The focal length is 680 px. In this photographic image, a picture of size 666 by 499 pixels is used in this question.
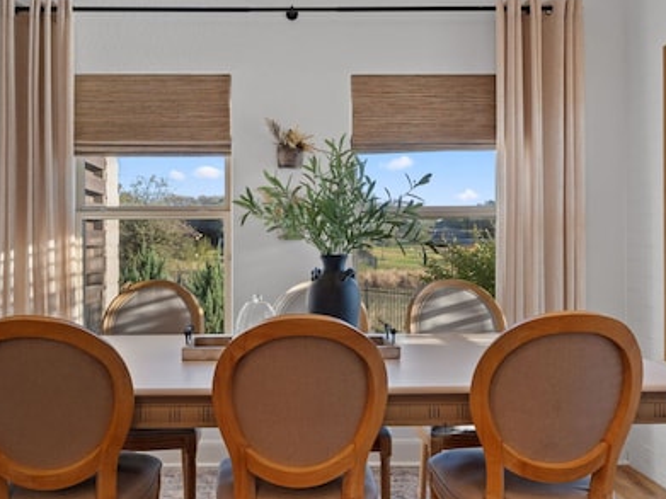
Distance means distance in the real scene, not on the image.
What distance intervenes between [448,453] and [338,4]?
2.49 m

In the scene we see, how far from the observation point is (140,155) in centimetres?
369

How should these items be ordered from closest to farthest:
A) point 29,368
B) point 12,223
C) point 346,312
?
point 29,368 → point 346,312 → point 12,223

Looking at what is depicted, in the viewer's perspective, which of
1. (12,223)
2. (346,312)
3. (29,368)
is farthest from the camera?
(12,223)

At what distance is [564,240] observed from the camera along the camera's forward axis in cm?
363

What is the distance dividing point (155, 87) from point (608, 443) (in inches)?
110

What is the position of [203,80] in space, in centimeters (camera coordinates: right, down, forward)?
(-70, -91, 364)

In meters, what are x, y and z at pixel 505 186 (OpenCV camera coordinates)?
(0.89, -0.33, 3.63)

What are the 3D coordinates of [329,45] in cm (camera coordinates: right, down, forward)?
(-2, -110, 369)

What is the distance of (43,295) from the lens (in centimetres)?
345

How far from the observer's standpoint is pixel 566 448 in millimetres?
1866

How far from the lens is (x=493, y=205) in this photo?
382cm

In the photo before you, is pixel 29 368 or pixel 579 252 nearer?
pixel 29 368

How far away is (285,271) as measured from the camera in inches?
145

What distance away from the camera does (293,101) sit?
368 centimetres

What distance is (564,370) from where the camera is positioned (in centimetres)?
181

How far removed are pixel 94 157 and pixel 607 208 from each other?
2797 millimetres

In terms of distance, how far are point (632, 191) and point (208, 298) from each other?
2.34 m

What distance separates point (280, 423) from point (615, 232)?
268 centimetres

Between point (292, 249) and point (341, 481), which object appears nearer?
point (341, 481)

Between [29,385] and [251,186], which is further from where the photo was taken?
[251,186]

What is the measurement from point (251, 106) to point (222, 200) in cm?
53

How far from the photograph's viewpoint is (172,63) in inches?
143
